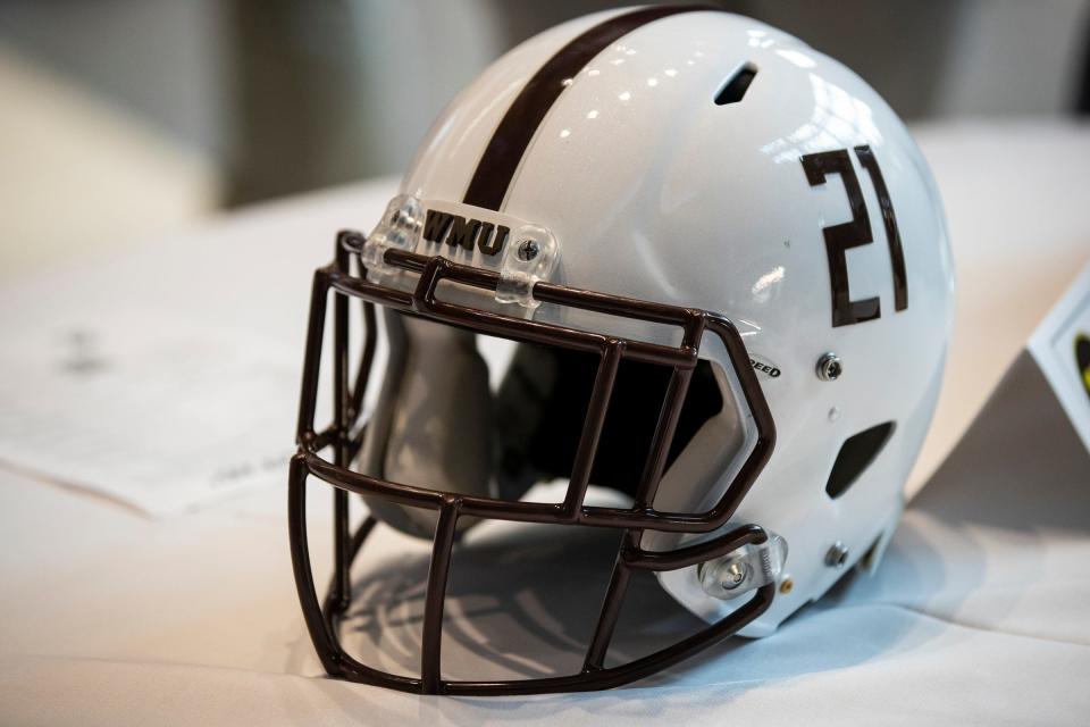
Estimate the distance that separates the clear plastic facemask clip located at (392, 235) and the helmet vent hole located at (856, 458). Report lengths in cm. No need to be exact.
24 cm
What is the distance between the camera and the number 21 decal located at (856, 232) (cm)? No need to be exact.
74 cm
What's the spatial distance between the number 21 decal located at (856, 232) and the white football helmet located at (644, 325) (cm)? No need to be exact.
11 cm
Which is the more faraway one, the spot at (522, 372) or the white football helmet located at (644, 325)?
the spot at (522, 372)
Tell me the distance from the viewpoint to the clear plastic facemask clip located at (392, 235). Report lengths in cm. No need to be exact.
74 cm
